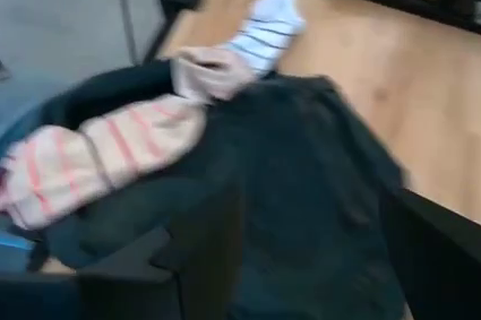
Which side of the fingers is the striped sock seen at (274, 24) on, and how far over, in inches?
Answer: left 0.6 in
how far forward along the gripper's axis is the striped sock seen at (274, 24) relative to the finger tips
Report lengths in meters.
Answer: 0.404 m
